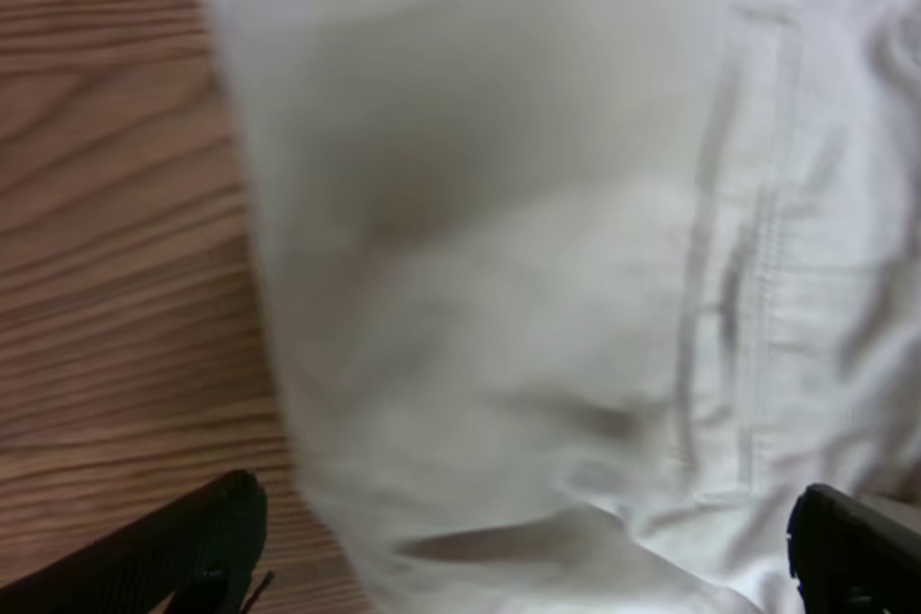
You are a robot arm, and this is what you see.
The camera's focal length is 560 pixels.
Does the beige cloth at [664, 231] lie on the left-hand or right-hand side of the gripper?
right
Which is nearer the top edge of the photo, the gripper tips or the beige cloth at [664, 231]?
the beige cloth at [664, 231]
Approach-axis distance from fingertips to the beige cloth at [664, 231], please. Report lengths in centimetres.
roughly 13.7 cm
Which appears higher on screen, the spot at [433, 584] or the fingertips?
the fingertips
